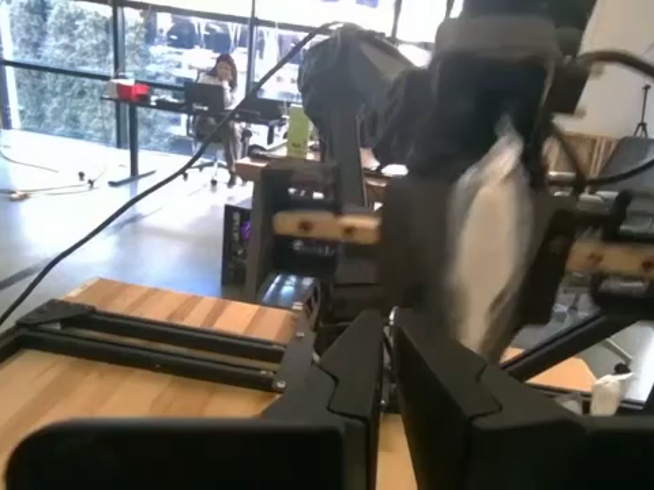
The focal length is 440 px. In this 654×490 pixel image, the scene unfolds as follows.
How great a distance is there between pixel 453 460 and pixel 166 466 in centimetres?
4.4

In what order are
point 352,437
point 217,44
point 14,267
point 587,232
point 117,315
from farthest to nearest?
point 217,44, point 14,267, point 117,315, point 587,232, point 352,437

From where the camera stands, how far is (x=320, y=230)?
200 millimetres

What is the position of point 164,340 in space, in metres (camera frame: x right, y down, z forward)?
(-0.199, 0.118, 0.549)

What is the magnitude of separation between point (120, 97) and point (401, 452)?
13.858 feet

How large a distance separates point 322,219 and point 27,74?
5.468 metres

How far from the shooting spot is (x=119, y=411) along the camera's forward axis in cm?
44.8

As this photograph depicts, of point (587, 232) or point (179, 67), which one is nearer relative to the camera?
point (587, 232)

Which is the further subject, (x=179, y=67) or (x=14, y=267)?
(x=179, y=67)

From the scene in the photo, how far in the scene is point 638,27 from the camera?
11.428ft

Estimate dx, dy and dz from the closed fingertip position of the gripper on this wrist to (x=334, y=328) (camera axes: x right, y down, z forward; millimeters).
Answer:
(-8, 66, 347)

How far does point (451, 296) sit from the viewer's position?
0.458 ft

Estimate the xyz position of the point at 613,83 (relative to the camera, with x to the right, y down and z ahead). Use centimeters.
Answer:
(236.9, -133.4, 350.1)

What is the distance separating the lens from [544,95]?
171mm

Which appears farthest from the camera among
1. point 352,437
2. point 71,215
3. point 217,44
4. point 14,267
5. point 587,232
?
point 217,44

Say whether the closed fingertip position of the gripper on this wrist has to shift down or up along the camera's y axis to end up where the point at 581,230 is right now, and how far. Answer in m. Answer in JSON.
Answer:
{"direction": "up", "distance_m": 0.026}

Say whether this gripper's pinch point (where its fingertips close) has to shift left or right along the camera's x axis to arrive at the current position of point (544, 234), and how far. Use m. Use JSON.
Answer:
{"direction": "right", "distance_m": 0.067}

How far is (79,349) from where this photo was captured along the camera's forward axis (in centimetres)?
52.1

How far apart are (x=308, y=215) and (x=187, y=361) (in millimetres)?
375

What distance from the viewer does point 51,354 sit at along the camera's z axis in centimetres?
52.0

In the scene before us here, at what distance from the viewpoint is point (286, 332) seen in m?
0.616

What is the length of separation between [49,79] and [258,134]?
2.384m

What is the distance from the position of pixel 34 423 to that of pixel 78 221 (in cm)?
326.4

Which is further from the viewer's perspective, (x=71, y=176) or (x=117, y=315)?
(x=71, y=176)

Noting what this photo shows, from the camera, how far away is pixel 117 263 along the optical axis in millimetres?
2673

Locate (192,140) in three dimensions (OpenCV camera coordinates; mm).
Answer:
(-1299, -1013, 4365)

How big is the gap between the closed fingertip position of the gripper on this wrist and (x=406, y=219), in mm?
73
